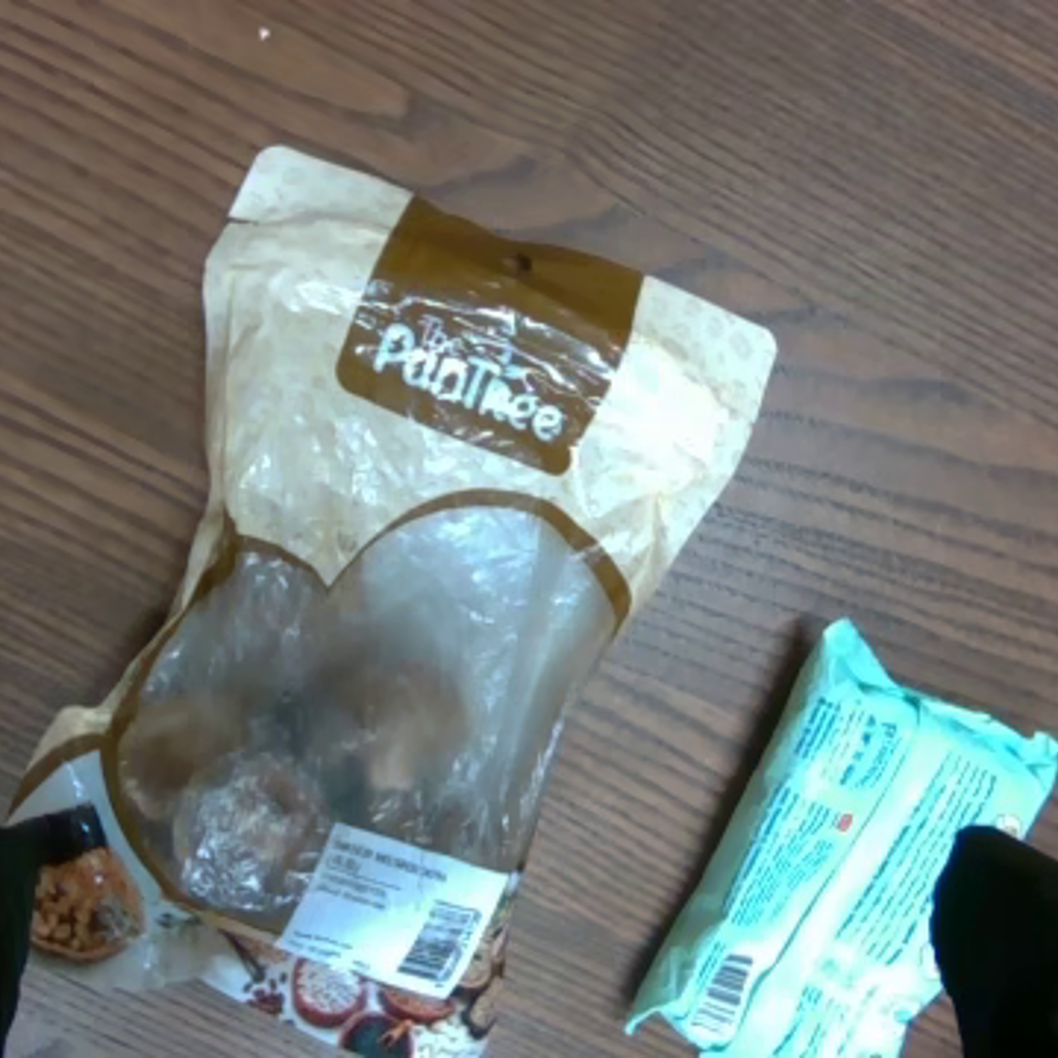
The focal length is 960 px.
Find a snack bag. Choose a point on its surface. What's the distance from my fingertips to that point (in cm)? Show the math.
Where the fingertips would meet: at (464, 868), depth ≈ 9.5 cm
Snack bag: at (486, 398), depth ≈ 25.3 cm
Ahead = object depth - fingertip depth = 25.3 - 9.5 = 15.8 cm
Right of the fingertips ≈ 0.4 cm
Down from the fingertips ≈ -6.9 cm
Distance = √(ahead² + right² + down²) = √(15.8² + 0.4² + (-6.9)²) = 17.2 cm
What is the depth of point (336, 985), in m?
0.24
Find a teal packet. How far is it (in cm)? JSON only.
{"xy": [794, 974], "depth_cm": 26.3}
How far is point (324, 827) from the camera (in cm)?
22.9
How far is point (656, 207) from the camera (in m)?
0.28
